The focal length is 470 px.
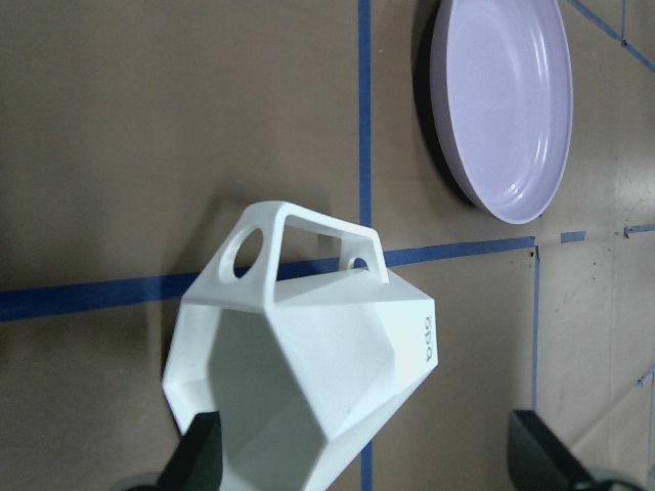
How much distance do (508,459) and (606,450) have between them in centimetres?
61.0

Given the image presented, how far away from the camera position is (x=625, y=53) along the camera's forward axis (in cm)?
60.5

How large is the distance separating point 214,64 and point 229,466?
0.15 metres

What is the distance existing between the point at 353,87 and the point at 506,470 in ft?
1.15

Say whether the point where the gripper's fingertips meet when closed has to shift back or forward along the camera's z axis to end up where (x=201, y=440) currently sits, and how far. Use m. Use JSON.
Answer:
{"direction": "back", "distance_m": 0.034}

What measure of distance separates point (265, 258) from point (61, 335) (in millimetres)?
74

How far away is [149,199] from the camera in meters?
0.18

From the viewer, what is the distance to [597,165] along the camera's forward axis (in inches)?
21.39

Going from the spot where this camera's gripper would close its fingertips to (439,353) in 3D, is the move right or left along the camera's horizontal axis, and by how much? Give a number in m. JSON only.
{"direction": "right", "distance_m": 0.062}

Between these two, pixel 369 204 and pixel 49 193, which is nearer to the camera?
pixel 49 193

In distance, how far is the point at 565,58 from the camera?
0.40 metres

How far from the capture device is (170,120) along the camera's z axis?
0.18 metres

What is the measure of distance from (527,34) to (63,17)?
0.35 m

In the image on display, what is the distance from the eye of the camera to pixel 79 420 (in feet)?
0.54

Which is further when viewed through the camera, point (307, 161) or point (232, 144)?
point (307, 161)

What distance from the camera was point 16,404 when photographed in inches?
5.92

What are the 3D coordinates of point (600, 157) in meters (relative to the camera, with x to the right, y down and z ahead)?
(0.313, -0.102, 0.551)

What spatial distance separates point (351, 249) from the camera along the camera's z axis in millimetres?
219

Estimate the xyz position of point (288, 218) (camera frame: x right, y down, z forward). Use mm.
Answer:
(-16, -10, 171)

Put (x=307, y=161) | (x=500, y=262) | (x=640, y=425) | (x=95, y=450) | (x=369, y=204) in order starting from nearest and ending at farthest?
(x=95, y=450), (x=307, y=161), (x=369, y=204), (x=500, y=262), (x=640, y=425)

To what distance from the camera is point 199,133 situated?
19.1cm

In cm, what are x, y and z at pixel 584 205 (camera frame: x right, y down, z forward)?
(27.9, -4.4, 52.1)

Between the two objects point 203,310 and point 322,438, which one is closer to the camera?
point 322,438

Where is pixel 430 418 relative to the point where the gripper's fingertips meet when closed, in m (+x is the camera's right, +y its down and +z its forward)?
(0.055, 0.060, 0.161)

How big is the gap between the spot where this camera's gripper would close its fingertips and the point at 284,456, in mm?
30

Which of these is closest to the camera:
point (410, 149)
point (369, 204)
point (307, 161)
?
point (307, 161)

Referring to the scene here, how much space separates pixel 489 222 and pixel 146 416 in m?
0.28
